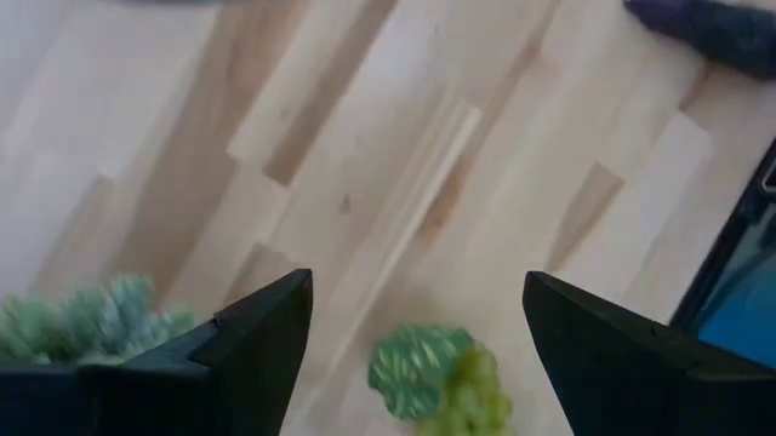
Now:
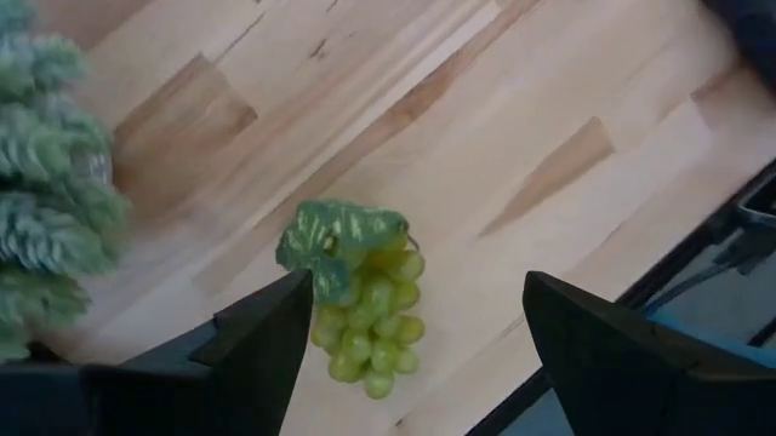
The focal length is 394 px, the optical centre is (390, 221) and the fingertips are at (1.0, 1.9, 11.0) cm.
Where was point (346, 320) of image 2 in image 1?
[445, 421]
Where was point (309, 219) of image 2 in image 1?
[389, 354]
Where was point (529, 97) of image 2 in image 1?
[532, 170]
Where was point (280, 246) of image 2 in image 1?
[370, 376]
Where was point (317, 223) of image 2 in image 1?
[397, 357]
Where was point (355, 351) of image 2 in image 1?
out of view
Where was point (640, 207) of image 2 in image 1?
[667, 220]
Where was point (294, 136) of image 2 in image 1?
[350, 276]
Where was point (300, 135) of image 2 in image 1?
[354, 274]
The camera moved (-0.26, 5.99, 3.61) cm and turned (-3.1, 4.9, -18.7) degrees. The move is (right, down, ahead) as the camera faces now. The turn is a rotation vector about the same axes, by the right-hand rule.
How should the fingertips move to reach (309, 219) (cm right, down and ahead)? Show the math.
In image 1: (389, 354)
Lens distortion: small
With the camera's turn undone = (389, 354) rotated by (3.1, -4.9, 18.7) degrees = (317, 319)
Parallax in y = 319 − 219 = 100 px
Pixels from centre = 319 − 221 = 98 px
Depth = (focal length × move down − pixels from centre × move ahead) / parallax = (394 × 5.99 − 98 × 3.61) / 100 = (2360.06 − 353.78) / 100 = 2006.28 / 100 = 20.1 cm
Right of the camera = (x − centre x) × depth / focal length = (309 − 390) × 20.1 / 394 = -4.1 cm
Down from the camera = (y − centre y) × depth / focal length = (219 − 221) × 20.1 / 394 = -0.1 cm
From the fingertips = (right, down, depth) − fingertips = (-4.1, -0.1, 20.1) − (1.0, 1.9, 11.0) = (-5.1, -2.0, 9.1) cm
Between the fingers? no
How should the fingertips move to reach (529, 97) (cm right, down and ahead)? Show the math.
In image 1: (532, 170)
Lens distortion: small
With the camera's turn undone = (532, 170) rotated by (3.1, -4.9, 18.7) degrees = (508, 192)
Parallax in y = 192 − 97 = 95 px
Pixels from centre = 192 − 221 = -29 px
Depth = (focal length × move down − pixels from centre × move ahead) / parallax = (394 × 5.99 − (-29) × 3.61) / 95 = (2360.06 − (-104.69)) / 95 = 2464.75 / 95 = 25.9 cm
Right of the camera = (x − centre x) × depth / focal length = (529 − 390) × 25.9 / 394 = 9.1 cm
Down from the camera = (y − centre y) × depth / focal length = (97 − 221) × 25.9 / 394 = -8.2 cm
From the fingertips = (right, down, depth) − fingertips = (9.1, -8.2, 25.9) − (1.0, 1.9, 11.0) = (8.1, -10.1, 14.9) cm
Between the fingers? no
